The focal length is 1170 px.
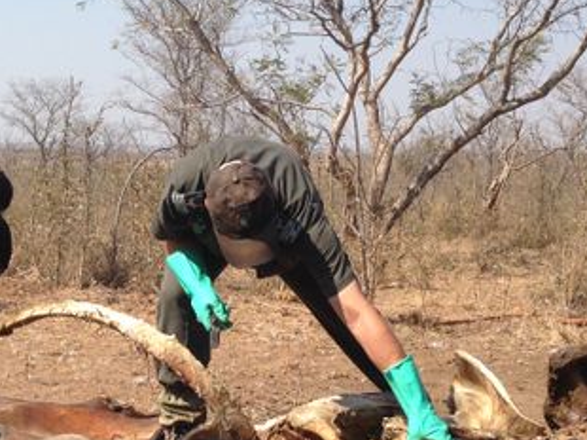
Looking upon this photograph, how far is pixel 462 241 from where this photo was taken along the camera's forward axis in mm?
18032

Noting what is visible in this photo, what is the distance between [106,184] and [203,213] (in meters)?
7.93

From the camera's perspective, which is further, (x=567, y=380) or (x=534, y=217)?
(x=534, y=217)

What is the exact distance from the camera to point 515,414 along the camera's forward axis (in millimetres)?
4157

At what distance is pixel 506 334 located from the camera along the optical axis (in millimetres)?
9064

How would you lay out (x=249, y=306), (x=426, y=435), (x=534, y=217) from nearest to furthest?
(x=426, y=435), (x=249, y=306), (x=534, y=217)

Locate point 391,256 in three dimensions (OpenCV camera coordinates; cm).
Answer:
(99, 39, 1221)

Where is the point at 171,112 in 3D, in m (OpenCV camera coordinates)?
(-1.81, -1.58, 17.39)

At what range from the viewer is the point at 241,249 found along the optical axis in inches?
167

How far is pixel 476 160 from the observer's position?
2270 cm

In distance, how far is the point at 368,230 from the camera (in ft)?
33.2

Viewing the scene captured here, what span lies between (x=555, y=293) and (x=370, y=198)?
6.27ft

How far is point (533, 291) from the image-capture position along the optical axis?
11.9 m

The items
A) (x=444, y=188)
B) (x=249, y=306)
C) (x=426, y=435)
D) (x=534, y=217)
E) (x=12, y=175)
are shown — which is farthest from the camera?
(x=444, y=188)

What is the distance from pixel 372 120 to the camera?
11036 millimetres

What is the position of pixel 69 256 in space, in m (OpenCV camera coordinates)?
(-2.18, 0.35, 11.25)

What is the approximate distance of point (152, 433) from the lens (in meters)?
4.35

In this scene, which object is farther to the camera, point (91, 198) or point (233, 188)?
point (91, 198)

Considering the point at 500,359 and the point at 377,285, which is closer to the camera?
the point at 500,359

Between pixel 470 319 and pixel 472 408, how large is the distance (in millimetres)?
5669

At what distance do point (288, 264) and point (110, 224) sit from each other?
7.39 m

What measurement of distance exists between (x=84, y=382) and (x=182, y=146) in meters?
6.93

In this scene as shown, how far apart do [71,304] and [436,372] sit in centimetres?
422
